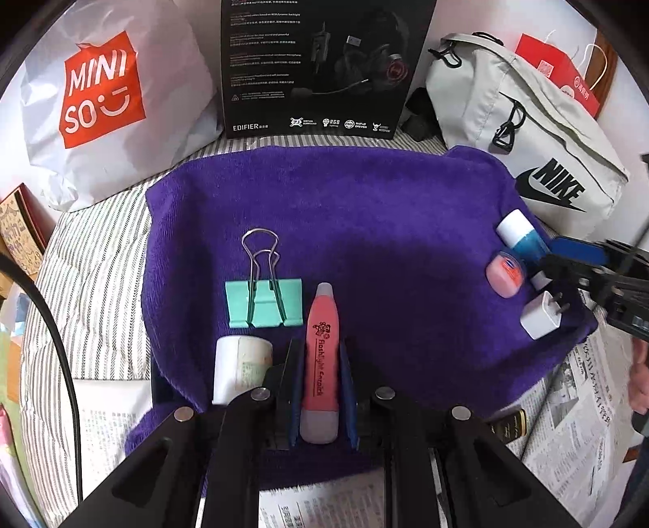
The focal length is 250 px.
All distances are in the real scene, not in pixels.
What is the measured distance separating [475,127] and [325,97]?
17.7cm

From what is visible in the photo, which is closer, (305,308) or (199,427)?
(199,427)

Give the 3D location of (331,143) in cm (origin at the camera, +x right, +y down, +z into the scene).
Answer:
(0.8, -14.0, 26.7)

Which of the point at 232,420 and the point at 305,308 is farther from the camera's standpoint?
the point at 305,308

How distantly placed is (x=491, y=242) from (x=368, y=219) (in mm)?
127

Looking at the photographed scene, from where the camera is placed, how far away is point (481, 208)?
228mm

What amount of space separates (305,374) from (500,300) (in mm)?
165

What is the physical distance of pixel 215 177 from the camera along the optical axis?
0.17 meters

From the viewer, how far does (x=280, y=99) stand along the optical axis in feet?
0.73

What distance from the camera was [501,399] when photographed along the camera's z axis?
12.2 cm

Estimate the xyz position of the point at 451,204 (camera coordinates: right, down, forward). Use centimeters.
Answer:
(12.6, -6.1, 22.1)

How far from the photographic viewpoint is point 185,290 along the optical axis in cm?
12.2

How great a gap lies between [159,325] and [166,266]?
3.5cm

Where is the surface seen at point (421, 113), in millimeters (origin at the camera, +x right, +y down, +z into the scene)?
(148, -232, 313)

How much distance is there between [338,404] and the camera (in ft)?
0.33

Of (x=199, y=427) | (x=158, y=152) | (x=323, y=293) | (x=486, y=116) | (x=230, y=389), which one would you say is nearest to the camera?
(x=199, y=427)

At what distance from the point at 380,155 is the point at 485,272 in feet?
0.44

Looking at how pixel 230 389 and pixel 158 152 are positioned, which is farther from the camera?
pixel 158 152

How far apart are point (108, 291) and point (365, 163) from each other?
9.14 inches

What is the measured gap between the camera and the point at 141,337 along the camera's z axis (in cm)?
12.4

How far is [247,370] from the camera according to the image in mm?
98

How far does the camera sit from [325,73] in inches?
8.13

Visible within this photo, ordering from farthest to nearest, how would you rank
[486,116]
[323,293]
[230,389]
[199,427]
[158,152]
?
[486,116] > [158,152] > [323,293] > [230,389] > [199,427]
